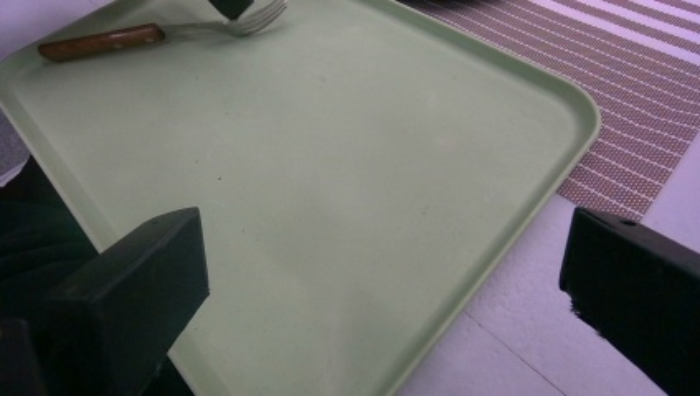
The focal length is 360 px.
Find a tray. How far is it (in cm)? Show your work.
Location: (368, 146)
Edges: (69, 202), (552, 192)
Size in the image = √((552 − 69)² + (202 − 192)²) = 483 px
Actual size ≈ 27.7 cm
Depth = focal length × actual size ÷ size in the image = 360 × 27.7 ÷ 483 = 20.6 cm
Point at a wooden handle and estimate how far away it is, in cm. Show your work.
Location: (60, 51)
Edges: (42, 54), (162, 32)
Size in the image = √((162 − 42)² + (54 − 32)²) = 122 px
Actual size ≈ 9.7 cm
Depth = focal length × actual size ÷ size in the image = 360 × 9.7 ÷ 122 = 28.6 cm
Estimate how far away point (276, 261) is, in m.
0.19
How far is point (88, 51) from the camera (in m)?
0.29
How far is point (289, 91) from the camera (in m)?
0.26
